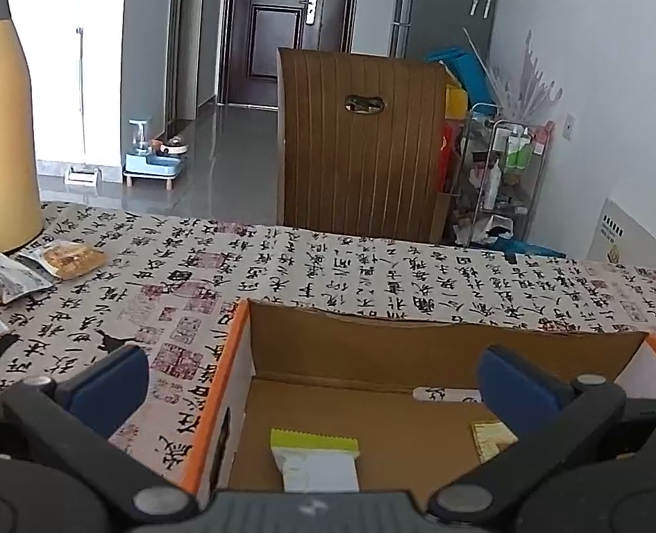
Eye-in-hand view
greater camera distance (the spot at pixel (573, 311), the spot at pixel (414, 239))	the spot at pixel (414, 239)
depth diff the spot at pixel (147, 34) - the spot at pixel (481, 115)	0.490 metres
the spot at pixel (452, 329) depth (from camera)	0.359 metres
the spot at pixel (143, 459) camera range	0.298 metres
